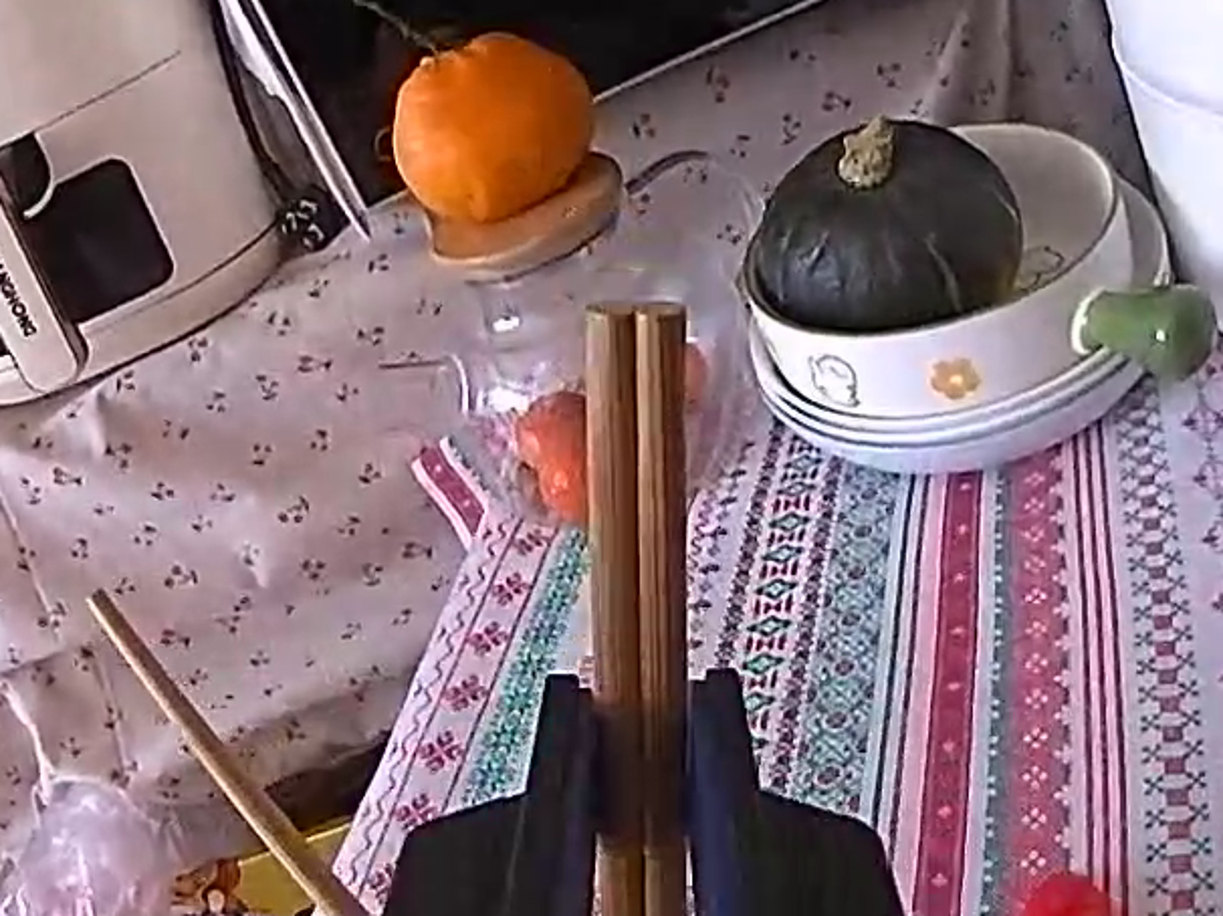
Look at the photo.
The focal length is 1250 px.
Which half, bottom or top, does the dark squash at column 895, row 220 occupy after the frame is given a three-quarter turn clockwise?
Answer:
Top.
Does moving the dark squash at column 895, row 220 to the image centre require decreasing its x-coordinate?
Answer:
Yes.
